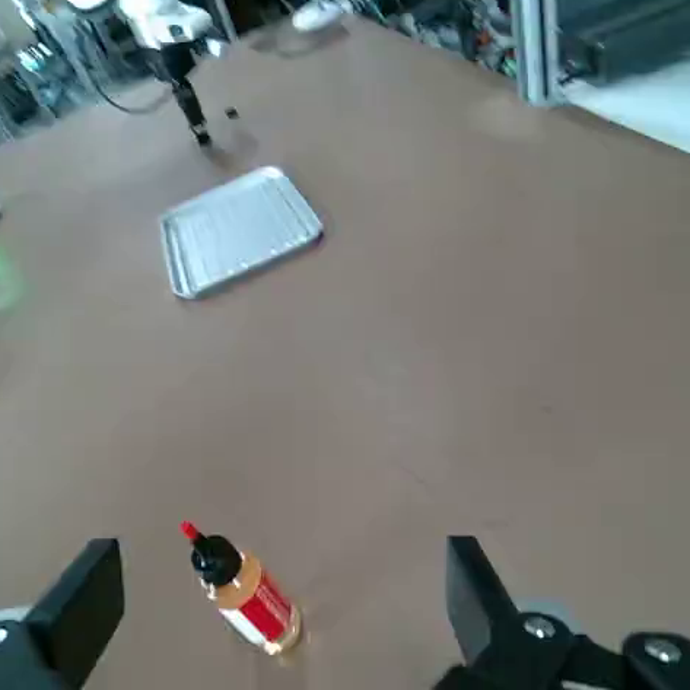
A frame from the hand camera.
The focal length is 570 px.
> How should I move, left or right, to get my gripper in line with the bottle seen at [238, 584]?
From the hand's current position, the bottle seen at [238, 584] is to the left.
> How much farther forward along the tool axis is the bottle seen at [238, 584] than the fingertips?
The axial distance from the jaws to the bottle seen at [238, 584] is 0.129 m.
